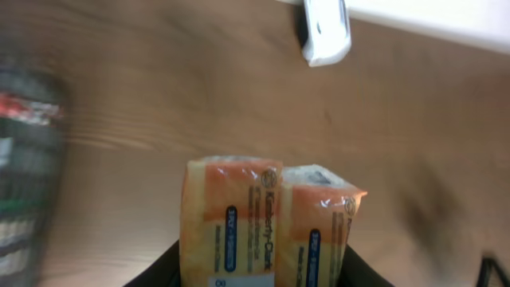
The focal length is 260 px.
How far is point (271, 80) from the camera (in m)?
0.533
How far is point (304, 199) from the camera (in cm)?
7.2
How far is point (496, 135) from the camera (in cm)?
70.3
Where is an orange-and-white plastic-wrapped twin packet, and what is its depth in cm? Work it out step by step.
Position in the image: (231, 190)
Opposite edges: (181, 219), (275, 226)
Size in the image = √((275 - 181)² + (226 - 219)²) = 94 px
Actual size ≈ 2.6 cm
Distance = focal length × actual size / size in the image = 260 × 2.6 / 94 = 7.2 cm
